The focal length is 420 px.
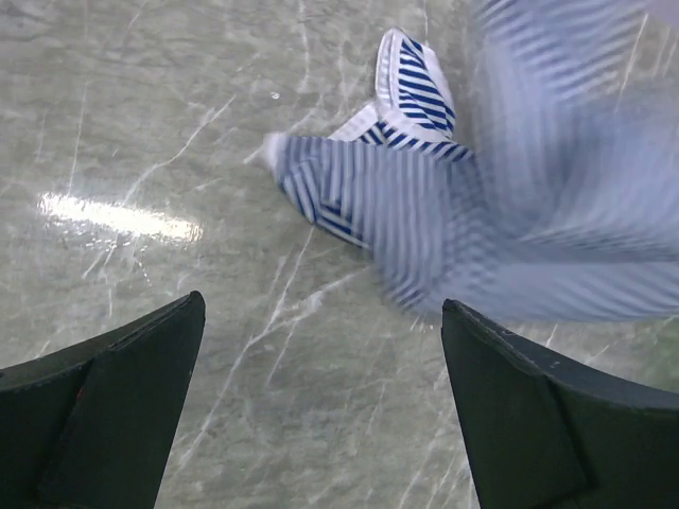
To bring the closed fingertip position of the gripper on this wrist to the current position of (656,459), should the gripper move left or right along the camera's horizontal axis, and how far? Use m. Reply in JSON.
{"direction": "right", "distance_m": 0.047}

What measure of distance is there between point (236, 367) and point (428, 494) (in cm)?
22.4

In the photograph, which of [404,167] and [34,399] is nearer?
[34,399]

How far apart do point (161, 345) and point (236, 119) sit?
27.1 centimetres

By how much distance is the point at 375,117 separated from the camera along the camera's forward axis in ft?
1.27

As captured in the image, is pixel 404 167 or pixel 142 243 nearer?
pixel 142 243

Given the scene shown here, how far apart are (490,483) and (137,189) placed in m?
0.31

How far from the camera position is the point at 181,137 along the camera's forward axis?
1.080 feet

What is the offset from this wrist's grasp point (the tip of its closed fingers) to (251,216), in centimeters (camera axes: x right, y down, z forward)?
(-6.6, -5.1, 19.7)

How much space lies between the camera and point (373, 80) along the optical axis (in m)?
0.39

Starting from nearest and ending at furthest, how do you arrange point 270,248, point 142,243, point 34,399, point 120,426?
point 34,399, point 120,426, point 142,243, point 270,248

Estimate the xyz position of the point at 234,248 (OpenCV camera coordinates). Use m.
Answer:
(-0.084, -0.007, 0.340)

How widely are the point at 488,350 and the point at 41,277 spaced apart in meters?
0.31

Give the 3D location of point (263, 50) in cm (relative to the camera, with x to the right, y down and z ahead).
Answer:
(-6.4, -17.9, 35.6)

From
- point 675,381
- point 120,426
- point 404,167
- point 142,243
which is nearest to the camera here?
point 120,426

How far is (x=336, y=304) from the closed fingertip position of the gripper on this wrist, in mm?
221

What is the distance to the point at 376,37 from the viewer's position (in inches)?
15.56

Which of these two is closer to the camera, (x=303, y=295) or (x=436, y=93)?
(x=303, y=295)

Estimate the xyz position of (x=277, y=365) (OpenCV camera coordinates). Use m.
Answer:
(-0.051, 0.090, 0.347)

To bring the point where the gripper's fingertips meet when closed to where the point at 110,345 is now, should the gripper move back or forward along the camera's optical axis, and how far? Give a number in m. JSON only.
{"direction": "back", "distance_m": 0.054}

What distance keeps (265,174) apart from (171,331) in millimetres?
249

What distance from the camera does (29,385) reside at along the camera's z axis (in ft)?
0.22

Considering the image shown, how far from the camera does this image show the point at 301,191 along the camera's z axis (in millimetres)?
354

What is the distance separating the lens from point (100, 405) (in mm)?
86

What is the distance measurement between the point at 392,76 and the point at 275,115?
0.12 meters

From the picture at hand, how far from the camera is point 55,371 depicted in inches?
3.11

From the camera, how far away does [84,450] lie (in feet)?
0.27
